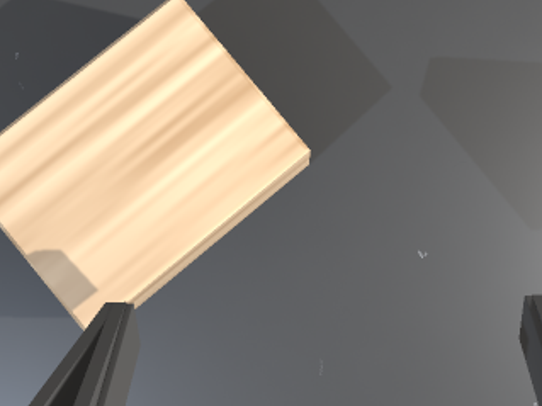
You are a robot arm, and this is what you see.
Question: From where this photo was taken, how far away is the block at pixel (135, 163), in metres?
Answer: Approx. 0.232 metres.

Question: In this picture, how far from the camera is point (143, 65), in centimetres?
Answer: Approx. 23.3 centimetres.

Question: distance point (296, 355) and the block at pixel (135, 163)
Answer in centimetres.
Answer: Approx. 8.6 centimetres.

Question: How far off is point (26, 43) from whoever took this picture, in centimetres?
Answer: Approx. 28.3 centimetres.

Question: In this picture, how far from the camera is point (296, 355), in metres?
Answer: Approx. 0.276 metres.

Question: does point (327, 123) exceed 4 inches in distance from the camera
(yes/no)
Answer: Yes.

